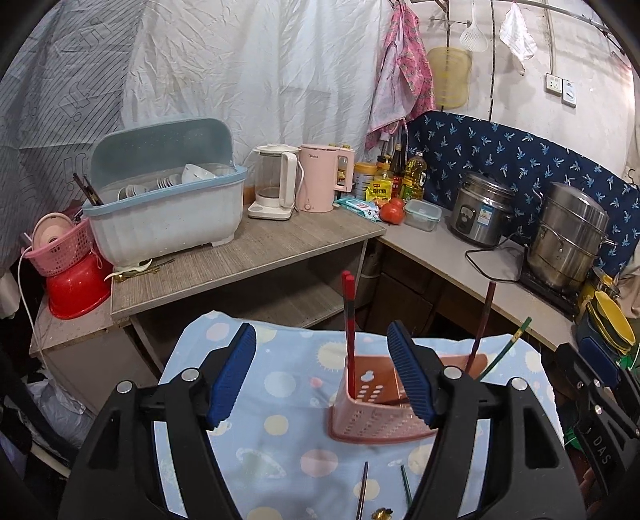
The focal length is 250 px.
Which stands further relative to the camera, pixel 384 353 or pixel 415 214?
pixel 415 214

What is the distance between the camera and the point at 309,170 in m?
0.784

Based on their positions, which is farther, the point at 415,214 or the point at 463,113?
the point at 463,113

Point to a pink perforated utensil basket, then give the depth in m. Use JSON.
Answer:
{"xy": [376, 416], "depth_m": 0.217}

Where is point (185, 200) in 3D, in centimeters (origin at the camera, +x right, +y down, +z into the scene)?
(-28.7, -12.7, 45.8)

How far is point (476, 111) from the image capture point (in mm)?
913

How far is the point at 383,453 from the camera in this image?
10.27 inches

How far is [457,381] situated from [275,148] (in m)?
0.773

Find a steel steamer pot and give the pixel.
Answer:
(568, 244)

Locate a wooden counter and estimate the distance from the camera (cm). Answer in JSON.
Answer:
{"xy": [248, 256], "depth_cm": 57.5}

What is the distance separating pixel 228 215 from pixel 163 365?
45.3 cm

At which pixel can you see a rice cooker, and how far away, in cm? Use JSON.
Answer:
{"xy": [480, 216], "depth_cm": 77.3}

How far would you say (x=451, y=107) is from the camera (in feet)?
3.318

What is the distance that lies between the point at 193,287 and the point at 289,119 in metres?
0.710

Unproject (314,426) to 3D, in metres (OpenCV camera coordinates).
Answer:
(-0.009, 0.241, 0.297)

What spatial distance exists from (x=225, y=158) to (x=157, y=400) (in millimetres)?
669

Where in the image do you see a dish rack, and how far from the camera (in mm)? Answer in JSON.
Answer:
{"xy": [168, 204], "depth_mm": 436}

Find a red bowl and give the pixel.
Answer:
[76, 284]

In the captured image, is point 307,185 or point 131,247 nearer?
point 131,247

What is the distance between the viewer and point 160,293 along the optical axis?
0.422m

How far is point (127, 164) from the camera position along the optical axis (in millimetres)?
477

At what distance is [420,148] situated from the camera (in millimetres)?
1193

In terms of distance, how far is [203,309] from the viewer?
0.831 metres
